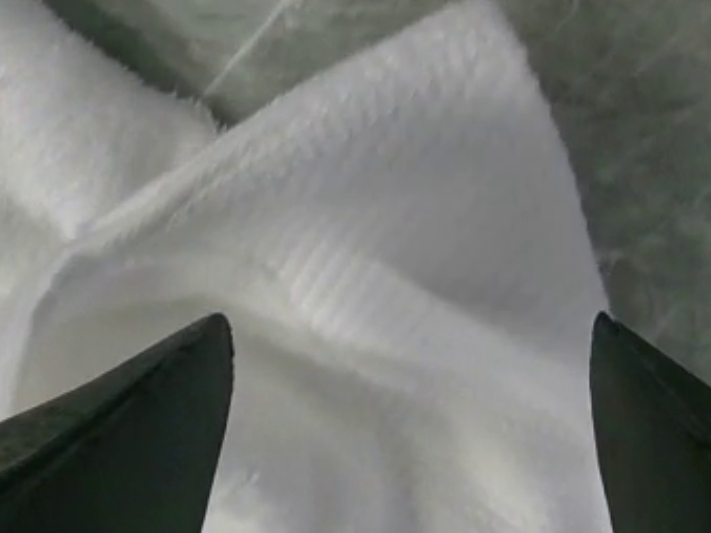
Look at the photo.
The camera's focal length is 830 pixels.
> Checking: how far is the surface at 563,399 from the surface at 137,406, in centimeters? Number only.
11.6
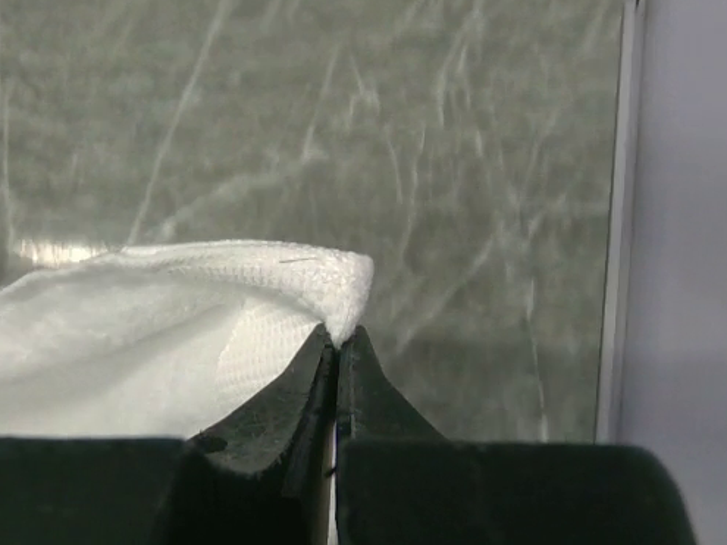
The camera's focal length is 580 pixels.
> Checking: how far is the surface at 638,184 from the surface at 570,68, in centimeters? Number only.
11.5
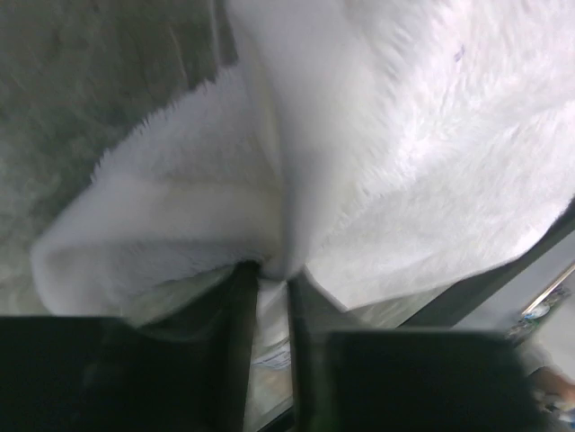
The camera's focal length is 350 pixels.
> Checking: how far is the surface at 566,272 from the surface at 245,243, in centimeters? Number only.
77.5
